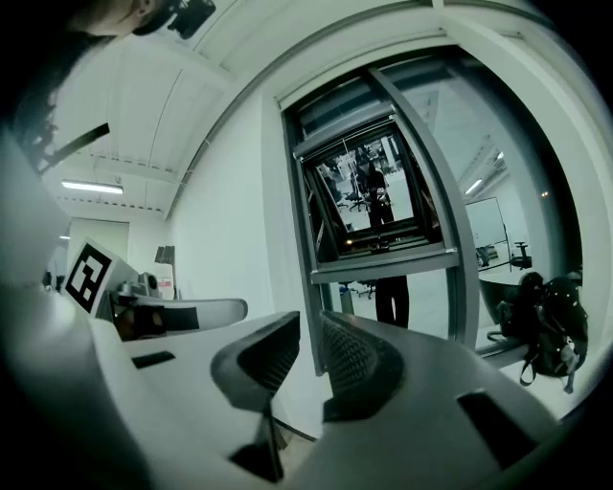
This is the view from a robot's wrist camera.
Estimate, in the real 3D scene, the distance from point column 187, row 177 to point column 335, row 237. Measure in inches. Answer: 99.2 inches
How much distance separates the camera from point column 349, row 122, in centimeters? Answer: 70.1 centimeters
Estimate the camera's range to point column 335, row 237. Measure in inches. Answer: 42.4 inches
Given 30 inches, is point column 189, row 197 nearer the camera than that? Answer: No
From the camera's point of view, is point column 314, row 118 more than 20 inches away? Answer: Yes
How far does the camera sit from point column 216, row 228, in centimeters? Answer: 95.1 centimeters
